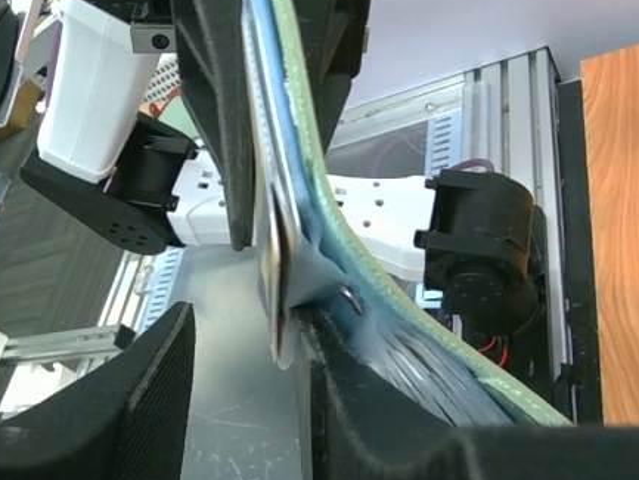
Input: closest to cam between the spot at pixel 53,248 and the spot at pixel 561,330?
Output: The spot at pixel 561,330
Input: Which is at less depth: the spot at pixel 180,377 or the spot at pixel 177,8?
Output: The spot at pixel 180,377
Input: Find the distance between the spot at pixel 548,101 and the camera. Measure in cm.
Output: 64.7 centimetres
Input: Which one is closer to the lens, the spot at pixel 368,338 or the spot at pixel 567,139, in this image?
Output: The spot at pixel 368,338
